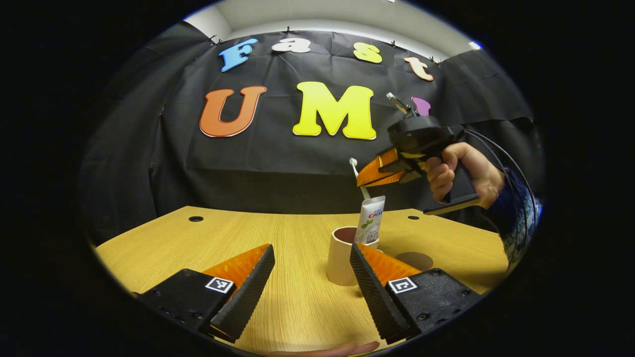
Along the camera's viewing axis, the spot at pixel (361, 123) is 59.3 centimeters out.
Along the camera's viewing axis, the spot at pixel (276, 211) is 59.4 centimeters out.
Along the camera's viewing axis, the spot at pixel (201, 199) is 53.9 centimeters out.
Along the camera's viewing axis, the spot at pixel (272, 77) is 55.2 centimeters out.
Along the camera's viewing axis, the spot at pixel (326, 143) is 58.5 centimeters out.
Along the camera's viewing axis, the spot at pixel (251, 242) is 33.1 centimeters out.
